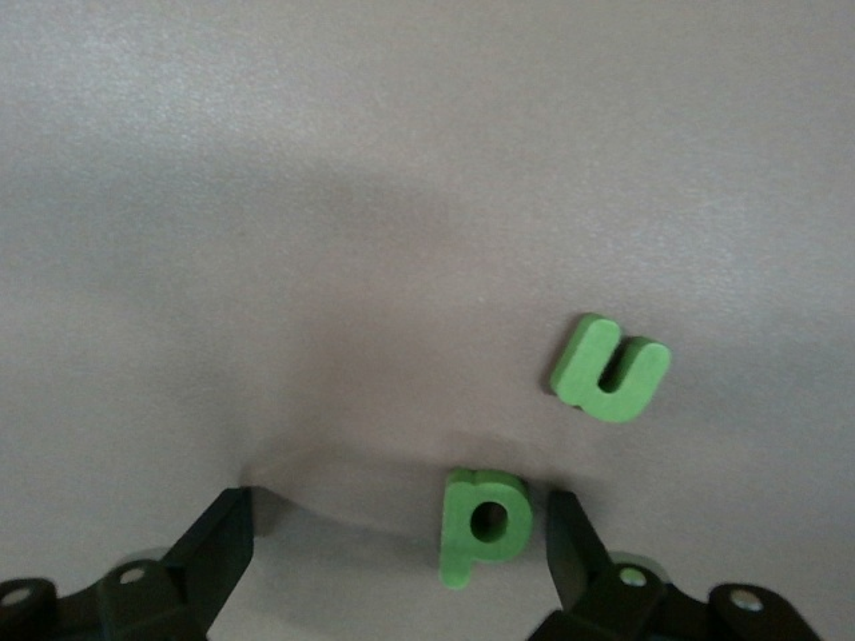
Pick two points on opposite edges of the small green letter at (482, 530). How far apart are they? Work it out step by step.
Real size ≈ 2.4 cm
Edge pixels: (442, 527), (530, 534)
Apparent size = √((530 − 442)² + (534 − 527)²) = 88 px
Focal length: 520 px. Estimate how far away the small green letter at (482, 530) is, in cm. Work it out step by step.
Distance from the camera = focal length × real size / apparent size = 520 × 2.4 / 88 = 14.2 cm
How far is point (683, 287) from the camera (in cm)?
13.4
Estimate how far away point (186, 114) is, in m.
0.130
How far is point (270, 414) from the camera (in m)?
0.143
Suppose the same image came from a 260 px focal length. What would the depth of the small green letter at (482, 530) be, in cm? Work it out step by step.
Distance from the camera = focal length × real size / apparent size = 260 × 2.4 / 88 = 7.1 cm
